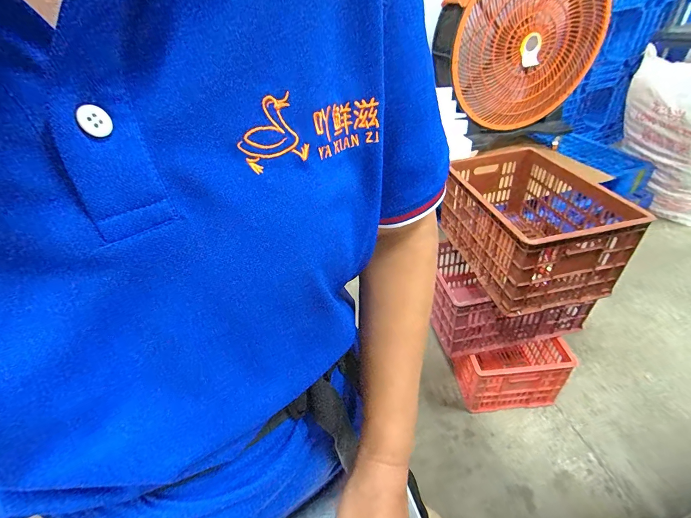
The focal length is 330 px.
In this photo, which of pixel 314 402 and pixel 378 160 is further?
pixel 314 402

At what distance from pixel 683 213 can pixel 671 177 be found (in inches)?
7.62

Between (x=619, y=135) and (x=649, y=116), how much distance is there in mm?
456

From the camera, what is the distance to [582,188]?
33.82 inches

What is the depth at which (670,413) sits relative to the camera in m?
1.04

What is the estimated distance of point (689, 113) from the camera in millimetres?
1375

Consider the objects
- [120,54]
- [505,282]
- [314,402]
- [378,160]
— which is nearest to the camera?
[120,54]

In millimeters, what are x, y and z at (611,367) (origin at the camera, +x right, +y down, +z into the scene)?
(941, 383, 1155)

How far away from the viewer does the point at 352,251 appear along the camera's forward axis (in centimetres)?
23.8

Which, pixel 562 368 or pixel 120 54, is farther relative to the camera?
pixel 562 368

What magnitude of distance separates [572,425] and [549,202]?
713 millimetres

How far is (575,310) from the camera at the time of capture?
100.0cm

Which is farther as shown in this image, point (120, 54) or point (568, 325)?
point (568, 325)

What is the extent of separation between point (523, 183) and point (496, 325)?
47.9 centimetres

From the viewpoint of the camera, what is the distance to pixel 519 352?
120.6cm

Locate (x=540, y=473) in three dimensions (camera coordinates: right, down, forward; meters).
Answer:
(0.572, 0.627, 0.956)

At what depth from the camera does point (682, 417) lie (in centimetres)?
103.6

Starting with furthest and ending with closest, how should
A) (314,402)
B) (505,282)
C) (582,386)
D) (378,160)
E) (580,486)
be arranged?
1. (582,386)
2. (580,486)
3. (505,282)
4. (314,402)
5. (378,160)

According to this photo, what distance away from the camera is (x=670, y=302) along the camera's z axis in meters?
1.38

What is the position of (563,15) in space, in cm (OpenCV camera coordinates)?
(106.6, -118.7, 159.5)

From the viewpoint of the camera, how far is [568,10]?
1.56 metres

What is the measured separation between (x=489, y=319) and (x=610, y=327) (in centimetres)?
78.1

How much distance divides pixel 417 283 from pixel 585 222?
827 mm
